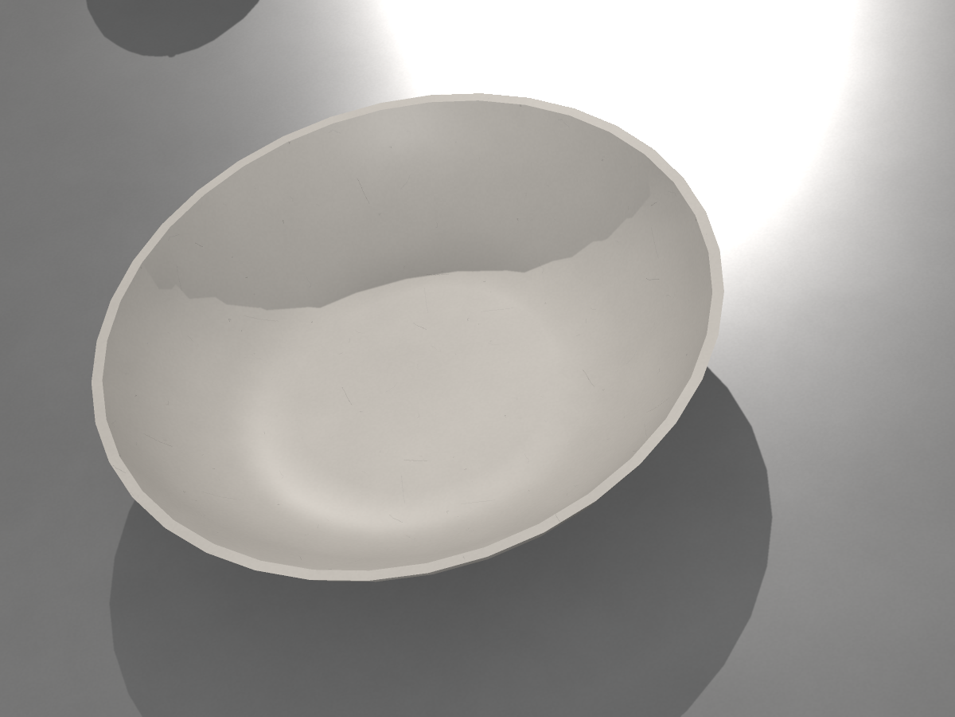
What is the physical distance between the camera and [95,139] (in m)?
0.759

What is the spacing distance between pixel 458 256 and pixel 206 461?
9.6 cm

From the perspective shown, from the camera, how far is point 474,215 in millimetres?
689

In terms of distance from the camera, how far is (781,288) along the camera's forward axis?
66.0cm

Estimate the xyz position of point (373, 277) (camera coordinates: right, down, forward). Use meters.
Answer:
(-0.029, -0.023, 0.689)

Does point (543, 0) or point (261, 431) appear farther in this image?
point (543, 0)

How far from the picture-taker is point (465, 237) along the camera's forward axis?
68.8cm

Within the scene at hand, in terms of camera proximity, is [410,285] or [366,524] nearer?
[366,524]

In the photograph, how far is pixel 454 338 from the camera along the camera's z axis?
2.188 feet

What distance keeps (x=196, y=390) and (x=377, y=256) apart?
0.221ft

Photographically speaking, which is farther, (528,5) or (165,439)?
(528,5)

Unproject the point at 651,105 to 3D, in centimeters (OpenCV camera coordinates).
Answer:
(5.1, -7.5, 71.8)

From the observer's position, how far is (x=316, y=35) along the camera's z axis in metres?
0.770

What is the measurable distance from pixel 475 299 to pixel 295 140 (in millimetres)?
70

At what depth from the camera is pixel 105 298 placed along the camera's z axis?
71.1 centimetres

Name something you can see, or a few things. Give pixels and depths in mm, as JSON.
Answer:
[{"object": "bowl", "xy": [407, 337], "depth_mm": 671}]

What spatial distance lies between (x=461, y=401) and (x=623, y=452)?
59mm

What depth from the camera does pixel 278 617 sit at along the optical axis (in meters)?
0.621
